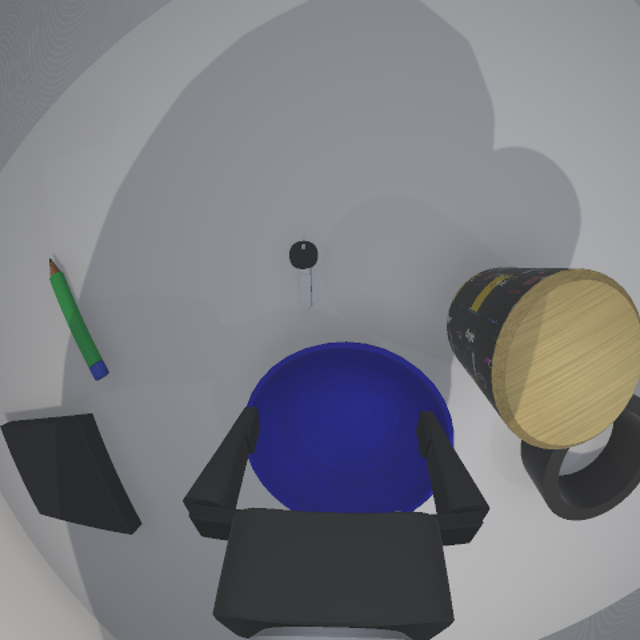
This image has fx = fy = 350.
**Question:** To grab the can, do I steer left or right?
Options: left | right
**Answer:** right

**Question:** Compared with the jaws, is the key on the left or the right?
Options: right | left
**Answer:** left

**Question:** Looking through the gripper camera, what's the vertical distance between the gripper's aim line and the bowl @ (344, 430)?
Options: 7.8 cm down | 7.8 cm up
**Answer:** 7.8 cm down

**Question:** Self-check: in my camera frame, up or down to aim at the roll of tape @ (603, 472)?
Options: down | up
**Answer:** down

